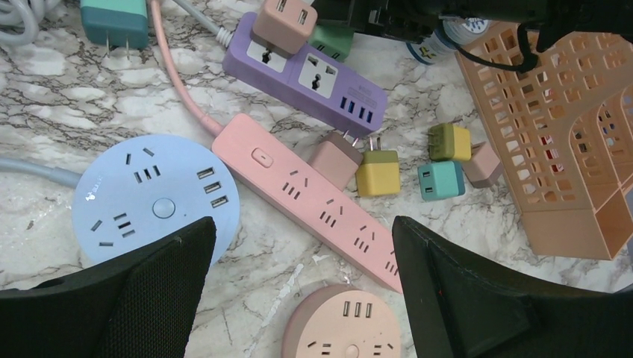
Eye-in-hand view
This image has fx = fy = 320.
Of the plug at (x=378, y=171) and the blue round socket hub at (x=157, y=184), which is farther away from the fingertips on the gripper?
the plug
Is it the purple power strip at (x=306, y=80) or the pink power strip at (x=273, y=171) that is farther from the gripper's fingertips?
the purple power strip
